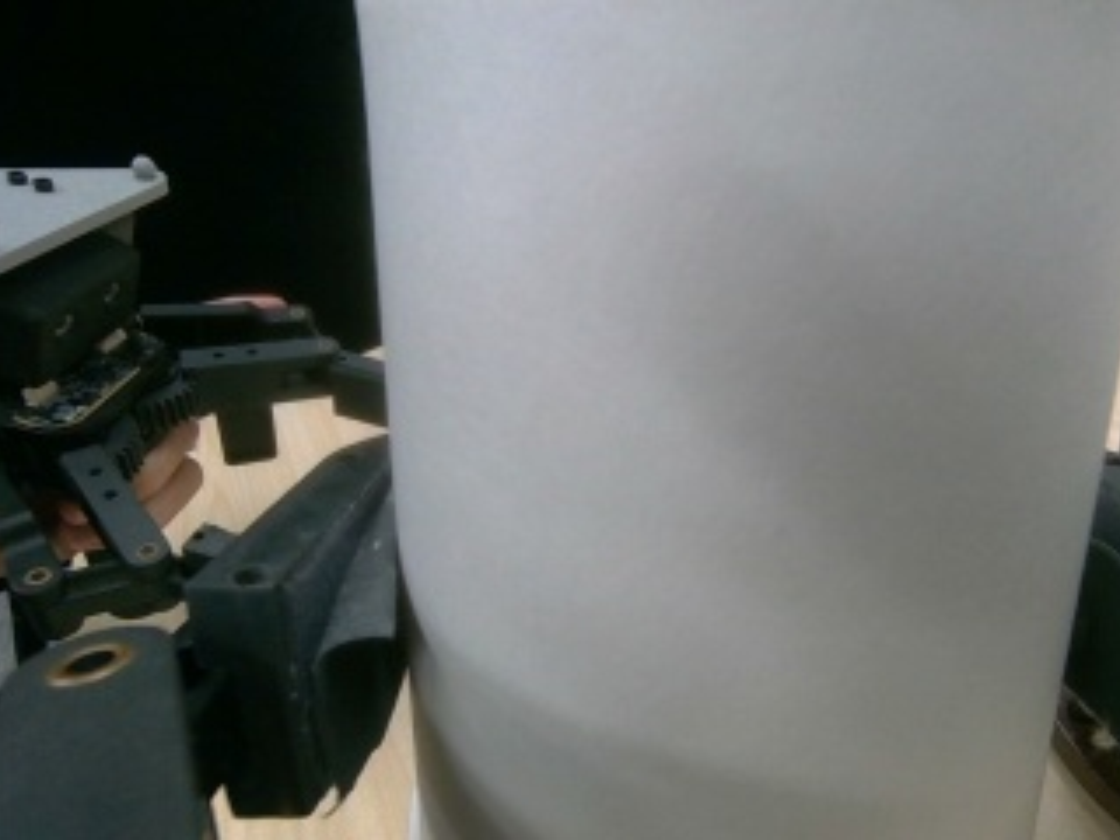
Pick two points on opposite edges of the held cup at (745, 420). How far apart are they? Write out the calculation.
Real size ≈ 5.9 cm
Endpoints: (393, 420), (1107, 420)
Size in pixels = 1107 − 393 = 714 px
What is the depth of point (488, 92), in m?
0.049
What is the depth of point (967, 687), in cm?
6.2
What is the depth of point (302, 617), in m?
0.065
